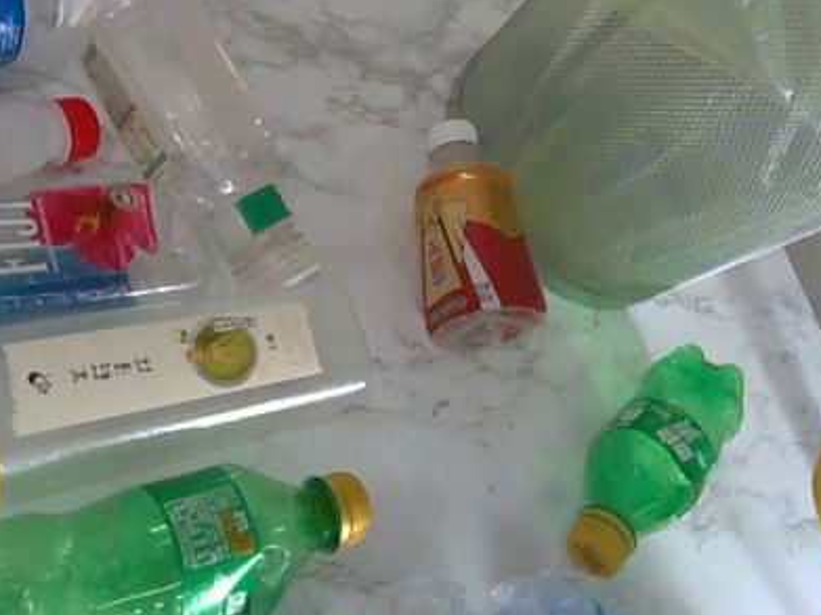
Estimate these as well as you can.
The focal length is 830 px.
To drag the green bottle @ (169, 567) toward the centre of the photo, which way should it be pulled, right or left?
right
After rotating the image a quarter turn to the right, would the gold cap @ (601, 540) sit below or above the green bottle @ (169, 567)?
below
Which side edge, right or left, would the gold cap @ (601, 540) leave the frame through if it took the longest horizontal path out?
left
